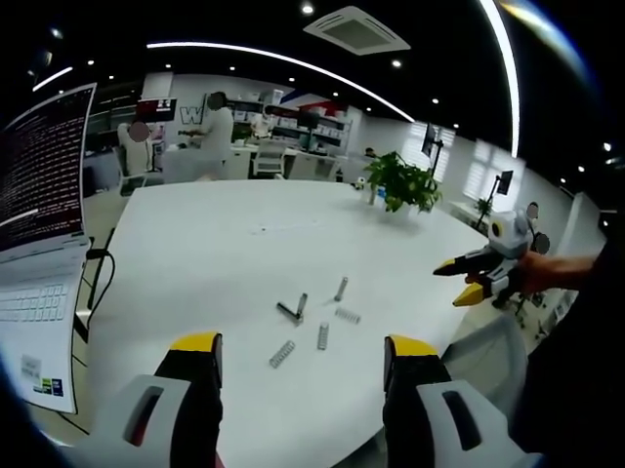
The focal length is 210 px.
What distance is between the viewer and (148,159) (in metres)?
1.756

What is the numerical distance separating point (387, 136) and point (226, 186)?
21.841ft

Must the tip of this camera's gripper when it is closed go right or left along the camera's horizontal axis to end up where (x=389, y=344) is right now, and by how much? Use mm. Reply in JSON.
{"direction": "right", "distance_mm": 41}

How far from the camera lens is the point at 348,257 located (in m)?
0.591

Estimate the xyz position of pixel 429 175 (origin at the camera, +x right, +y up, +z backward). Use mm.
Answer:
(544, 299, -771)

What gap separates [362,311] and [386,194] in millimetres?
644

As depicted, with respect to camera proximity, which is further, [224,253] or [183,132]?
[183,132]

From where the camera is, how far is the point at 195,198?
0.768 metres

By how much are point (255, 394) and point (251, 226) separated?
0.504m

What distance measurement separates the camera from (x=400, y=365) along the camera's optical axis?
7.3cm

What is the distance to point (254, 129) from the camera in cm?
382.0

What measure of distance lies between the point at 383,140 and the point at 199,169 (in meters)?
6.595

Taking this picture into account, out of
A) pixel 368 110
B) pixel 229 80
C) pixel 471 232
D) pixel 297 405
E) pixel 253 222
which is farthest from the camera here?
pixel 368 110

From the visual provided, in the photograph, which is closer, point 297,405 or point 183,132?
point 297,405

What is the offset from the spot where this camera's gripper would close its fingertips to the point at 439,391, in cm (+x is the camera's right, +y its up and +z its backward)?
(4.4, 0.5, 6.8)

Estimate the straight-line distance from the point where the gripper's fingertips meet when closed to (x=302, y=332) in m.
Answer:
0.243

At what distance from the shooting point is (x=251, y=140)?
10.878ft

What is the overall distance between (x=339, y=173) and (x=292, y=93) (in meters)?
4.892

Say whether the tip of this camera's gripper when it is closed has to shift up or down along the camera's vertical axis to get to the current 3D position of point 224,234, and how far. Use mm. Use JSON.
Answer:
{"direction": "up", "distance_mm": 82}

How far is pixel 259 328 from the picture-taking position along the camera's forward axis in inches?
12.89

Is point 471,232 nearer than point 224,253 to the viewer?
No

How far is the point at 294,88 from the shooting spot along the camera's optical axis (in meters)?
4.949

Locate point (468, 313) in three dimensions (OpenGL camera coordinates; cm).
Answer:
(46.8, -20.6, -43.9)

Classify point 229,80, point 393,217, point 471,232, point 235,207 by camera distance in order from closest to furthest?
point 235,207, point 393,217, point 471,232, point 229,80

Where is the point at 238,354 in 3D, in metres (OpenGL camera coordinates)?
(-0.106, -0.173, -0.273)

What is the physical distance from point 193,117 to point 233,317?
6.030 m

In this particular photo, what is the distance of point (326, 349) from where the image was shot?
1.033ft
